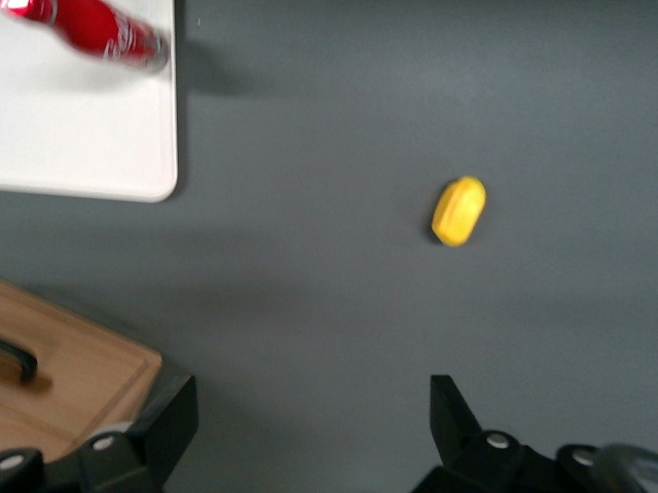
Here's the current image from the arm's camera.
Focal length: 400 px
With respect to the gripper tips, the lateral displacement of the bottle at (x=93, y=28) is 0.188 meters left.
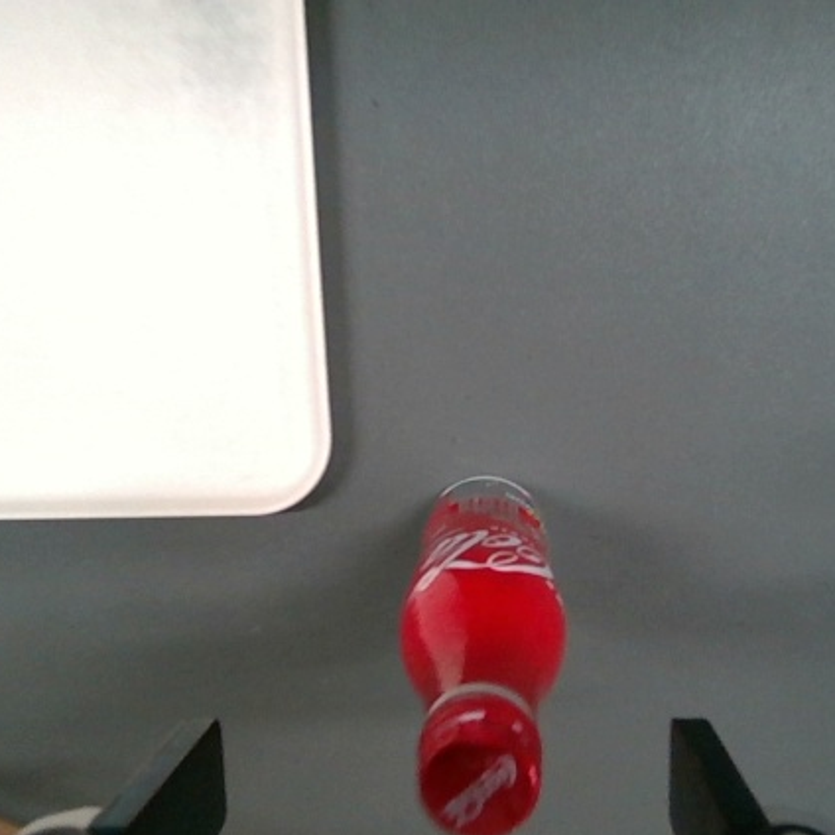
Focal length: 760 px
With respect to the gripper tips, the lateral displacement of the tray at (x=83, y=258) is 0.155 meters left.
